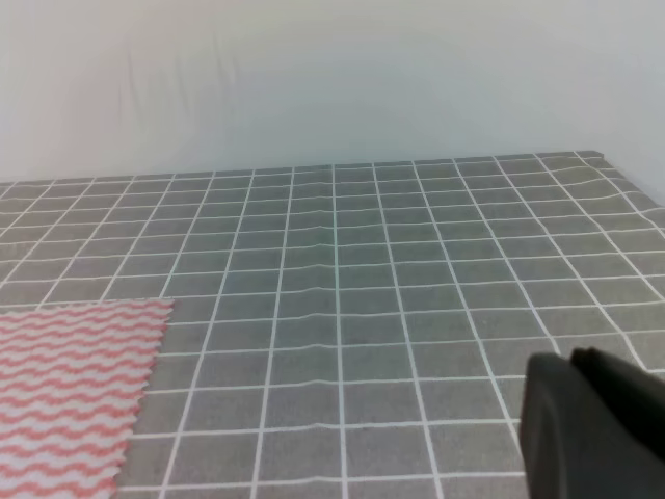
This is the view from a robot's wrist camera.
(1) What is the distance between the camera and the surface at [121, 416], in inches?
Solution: 12.9 inches
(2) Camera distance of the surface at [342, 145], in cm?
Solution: 61.5 centimetres
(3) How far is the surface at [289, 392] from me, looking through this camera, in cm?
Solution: 33.7 centimetres
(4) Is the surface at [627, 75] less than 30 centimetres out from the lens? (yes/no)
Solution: no
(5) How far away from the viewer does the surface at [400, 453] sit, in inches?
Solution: 11.6 inches
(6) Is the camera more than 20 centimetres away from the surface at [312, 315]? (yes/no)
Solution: yes
